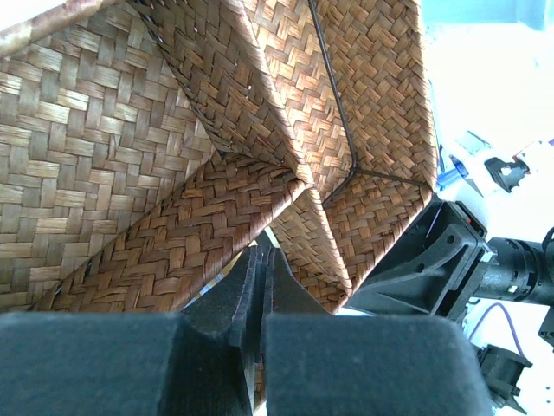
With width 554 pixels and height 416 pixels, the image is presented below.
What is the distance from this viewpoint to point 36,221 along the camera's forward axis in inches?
6.21

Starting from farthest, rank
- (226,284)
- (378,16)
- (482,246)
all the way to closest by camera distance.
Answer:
(482,246), (378,16), (226,284)

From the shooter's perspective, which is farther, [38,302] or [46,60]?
[38,302]

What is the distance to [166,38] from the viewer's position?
0.160 m

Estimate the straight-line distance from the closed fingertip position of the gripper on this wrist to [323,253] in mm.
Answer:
63

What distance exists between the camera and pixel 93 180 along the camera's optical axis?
16.9 cm

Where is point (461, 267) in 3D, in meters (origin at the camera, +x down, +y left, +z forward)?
(0.042, -0.139, 0.257)

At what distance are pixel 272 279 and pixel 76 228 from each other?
0.394 ft

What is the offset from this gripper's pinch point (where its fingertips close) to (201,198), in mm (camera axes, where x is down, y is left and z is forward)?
(-26, 35, 31)

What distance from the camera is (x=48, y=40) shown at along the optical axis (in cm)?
14.2

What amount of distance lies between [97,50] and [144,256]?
0.098 m

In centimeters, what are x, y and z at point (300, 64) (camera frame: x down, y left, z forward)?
(-10.2, -1.4, 23.4)

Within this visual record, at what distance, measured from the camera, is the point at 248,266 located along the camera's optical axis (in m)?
0.119

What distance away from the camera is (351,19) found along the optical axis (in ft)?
0.693

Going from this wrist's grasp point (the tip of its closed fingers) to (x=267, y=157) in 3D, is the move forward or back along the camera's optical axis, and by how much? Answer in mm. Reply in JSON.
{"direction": "forward", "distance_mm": 26}

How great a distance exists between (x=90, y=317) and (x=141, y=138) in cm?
16.2

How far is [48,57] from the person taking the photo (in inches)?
5.64

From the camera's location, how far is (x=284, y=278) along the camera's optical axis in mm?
106

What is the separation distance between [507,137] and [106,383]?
27.13 inches

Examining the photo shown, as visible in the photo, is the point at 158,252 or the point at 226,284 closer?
the point at 226,284

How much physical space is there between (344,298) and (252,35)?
0.518 feet

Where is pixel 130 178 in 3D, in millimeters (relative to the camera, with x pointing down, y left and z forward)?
(-18, 80, 181)

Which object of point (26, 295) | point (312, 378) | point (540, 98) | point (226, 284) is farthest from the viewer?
point (540, 98)

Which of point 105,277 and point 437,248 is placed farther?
point 437,248

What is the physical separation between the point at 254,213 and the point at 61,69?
106mm

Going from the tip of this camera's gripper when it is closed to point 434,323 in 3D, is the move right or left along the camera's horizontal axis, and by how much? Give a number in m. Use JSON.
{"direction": "right", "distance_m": 0.022}

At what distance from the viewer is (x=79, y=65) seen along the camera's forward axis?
0.497ft
